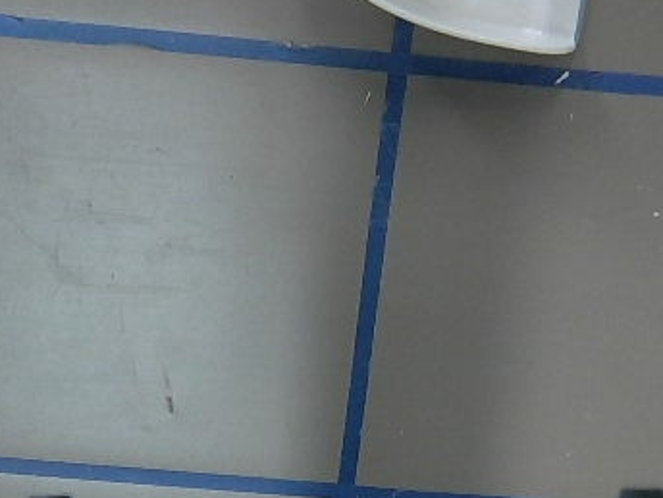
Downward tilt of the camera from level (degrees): 77
